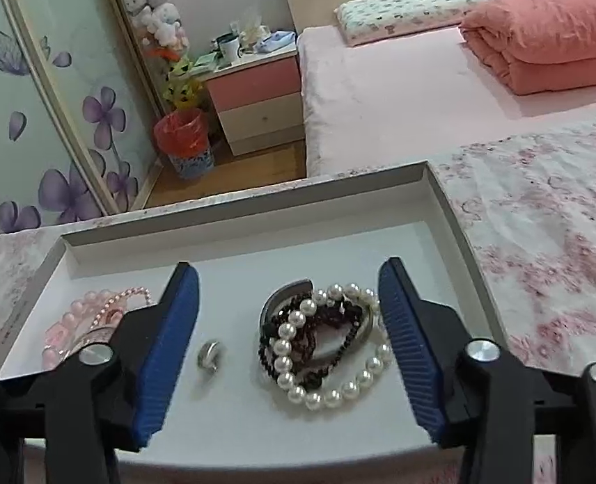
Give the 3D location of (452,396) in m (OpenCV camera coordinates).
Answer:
(0.028, 0.030, 0.073)

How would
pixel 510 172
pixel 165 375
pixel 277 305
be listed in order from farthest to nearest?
pixel 510 172 → pixel 277 305 → pixel 165 375

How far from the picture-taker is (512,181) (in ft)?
0.998

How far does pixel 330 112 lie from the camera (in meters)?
1.189

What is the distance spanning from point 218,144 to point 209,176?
0.227 metres

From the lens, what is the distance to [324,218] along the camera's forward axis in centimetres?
32.2

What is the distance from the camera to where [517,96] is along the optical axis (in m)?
0.990

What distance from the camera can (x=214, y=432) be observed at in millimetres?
216

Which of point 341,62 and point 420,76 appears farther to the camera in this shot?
point 341,62

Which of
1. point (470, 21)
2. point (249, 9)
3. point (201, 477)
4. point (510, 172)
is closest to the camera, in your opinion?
point (201, 477)

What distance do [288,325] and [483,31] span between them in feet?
4.432

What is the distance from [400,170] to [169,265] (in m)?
0.194

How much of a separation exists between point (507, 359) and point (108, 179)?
6.063 ft

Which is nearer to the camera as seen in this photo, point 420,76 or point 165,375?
point 165,375

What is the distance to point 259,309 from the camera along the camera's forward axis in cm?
28.0

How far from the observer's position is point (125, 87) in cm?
192.5

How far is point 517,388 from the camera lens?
0.069m

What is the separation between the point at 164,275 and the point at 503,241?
0.249 m

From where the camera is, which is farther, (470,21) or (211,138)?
(211,138)

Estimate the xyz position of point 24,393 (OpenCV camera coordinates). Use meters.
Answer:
(-0.053, 0.033, 0.069)

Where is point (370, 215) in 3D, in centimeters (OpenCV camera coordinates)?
(5.3, -1.9, 31.5)

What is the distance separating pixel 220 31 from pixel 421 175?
80.39 inches

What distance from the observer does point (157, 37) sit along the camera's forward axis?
1.826m
